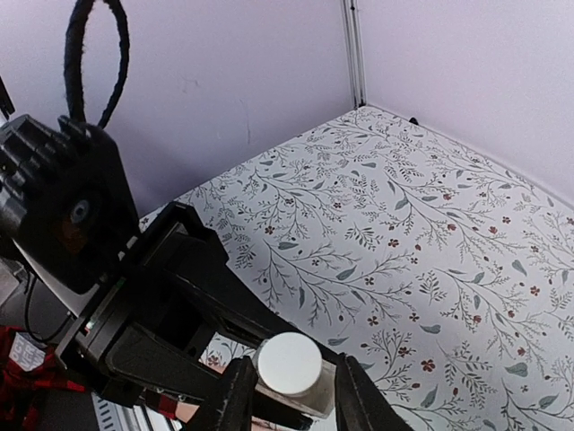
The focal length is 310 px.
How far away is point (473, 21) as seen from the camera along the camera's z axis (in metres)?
0.439

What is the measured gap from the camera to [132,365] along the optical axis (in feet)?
0.301

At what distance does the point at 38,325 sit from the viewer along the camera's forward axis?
1.451 ft

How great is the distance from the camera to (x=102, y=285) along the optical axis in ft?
0.375

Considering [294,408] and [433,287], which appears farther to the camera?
[433,287]

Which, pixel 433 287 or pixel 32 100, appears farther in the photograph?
pixel 32 100

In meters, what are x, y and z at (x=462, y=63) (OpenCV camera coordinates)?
(0.364, -0.313, 0.516)

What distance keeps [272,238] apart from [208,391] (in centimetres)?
43.8

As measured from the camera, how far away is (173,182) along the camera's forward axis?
0.700 metres

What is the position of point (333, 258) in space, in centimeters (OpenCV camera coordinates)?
(6.8, 6.8, 45.6)

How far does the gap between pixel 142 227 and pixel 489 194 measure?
2.274 feet

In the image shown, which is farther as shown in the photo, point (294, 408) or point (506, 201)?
point (506, 201)

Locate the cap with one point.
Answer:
(289, 364)

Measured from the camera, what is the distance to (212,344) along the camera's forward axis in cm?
38.3

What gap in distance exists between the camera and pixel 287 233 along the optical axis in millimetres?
511

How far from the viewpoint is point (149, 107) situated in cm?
57.7

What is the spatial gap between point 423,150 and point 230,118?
0.449 m

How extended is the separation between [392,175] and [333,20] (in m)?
0.460
